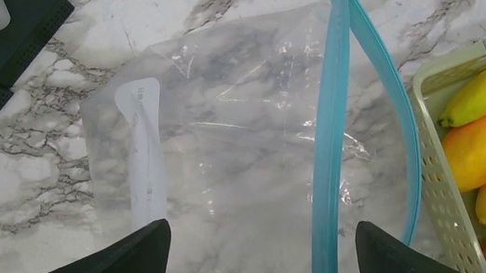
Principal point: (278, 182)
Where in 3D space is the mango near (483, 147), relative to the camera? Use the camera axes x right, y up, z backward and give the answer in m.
(0.168, 0.029, -0.296)

